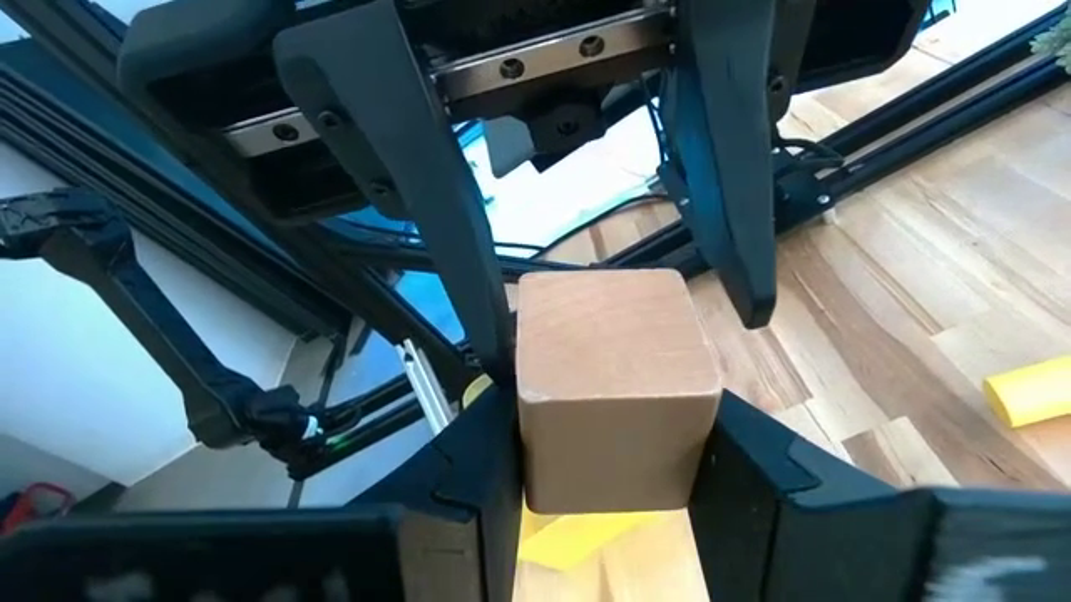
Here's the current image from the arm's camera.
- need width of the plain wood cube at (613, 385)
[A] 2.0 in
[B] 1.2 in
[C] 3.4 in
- [B]
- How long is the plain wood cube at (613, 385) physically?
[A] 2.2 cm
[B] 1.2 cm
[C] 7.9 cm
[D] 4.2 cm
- [D]
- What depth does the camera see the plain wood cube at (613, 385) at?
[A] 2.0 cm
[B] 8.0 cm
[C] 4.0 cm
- [B]
